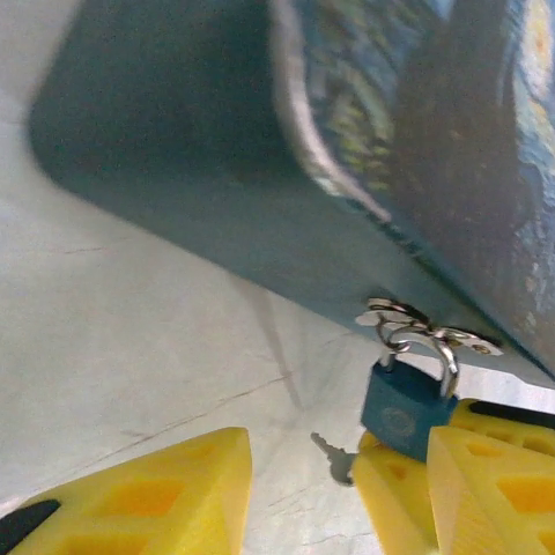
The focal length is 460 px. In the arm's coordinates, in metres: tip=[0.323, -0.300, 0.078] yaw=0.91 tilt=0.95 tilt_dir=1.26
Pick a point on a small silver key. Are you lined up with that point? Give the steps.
Small silver key: pixel (333, 457)
Where the gripper would land if lowered vertically: (174, 384)
Offset right in the picture ≈ 0.061 m
Offset up in the picture ≈ -0.049 m
Picture right, in the arm's axes = (cos(yaw), sin(yaw)) = (cos(0.91), sin(0.91)) = (0.614, 0.790)
Picture up, in the arm's axes = (-sin(yaw), cos(yaw)) = (-0.790, 0.614)
Move = offset right × picture right + offset up × picture up = 0.061 × (0.614, 0.790) + (-0.049) × (-0.790, 0.614) = (0.076, 0.018) m
Goal = tip + move = (0.323, -0.300) + (0.076, 0.018) = (0.399, -0.282) m
Distance to move = √(0.076² + 0.018²) = 0.078 m
Lined up (within 0.02 m)? 0.078 ≥ 0.02, so no
